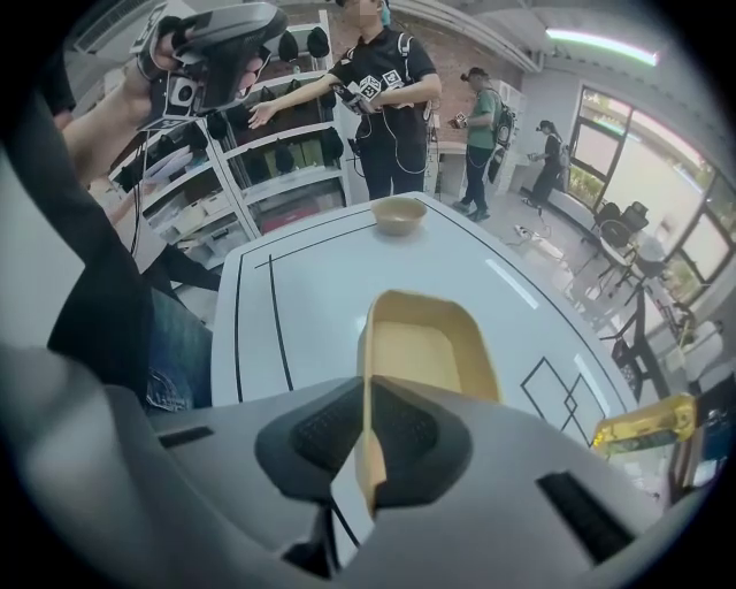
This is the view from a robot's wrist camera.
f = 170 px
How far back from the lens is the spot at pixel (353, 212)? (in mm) 446
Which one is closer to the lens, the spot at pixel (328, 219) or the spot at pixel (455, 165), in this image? spot at pixel (328, 219)
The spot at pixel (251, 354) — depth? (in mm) 217
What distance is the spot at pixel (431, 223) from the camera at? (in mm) 386
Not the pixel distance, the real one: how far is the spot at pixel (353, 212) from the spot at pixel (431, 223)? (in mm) 208
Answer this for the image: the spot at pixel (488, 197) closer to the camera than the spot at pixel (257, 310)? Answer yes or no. no
